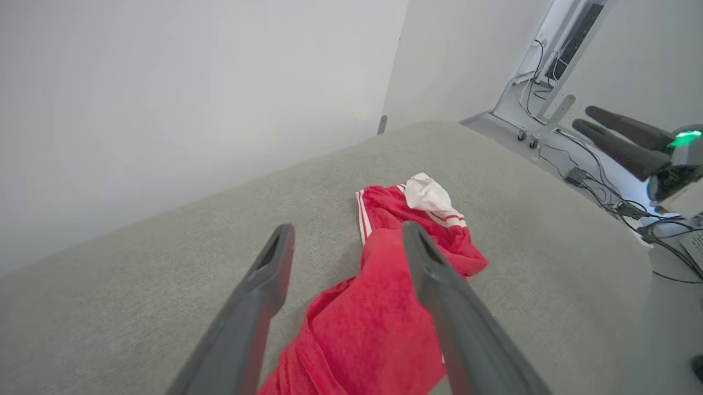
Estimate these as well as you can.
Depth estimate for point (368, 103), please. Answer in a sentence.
The distance from the camera to point (368, 103) is 69.3 cm.

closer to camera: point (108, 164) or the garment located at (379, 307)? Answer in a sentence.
Of point (108, 164) and the garment located at (379, 307), the one in front from the camera's view is the garment located at (379, 307).

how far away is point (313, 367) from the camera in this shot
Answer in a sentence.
Looking through the camera, point (313, 367) is about 20.4 cm away.

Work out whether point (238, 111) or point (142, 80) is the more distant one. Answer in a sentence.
Of the two, point (238, 111) and point (142, 80), the farther is point (238, 111).

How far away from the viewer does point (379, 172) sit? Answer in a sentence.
Point (379, 172) lies at roughly 43.2 cm from the camera.

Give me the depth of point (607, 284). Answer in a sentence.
The z-distance from the camera to point (607, 284) is 35.8 cm.

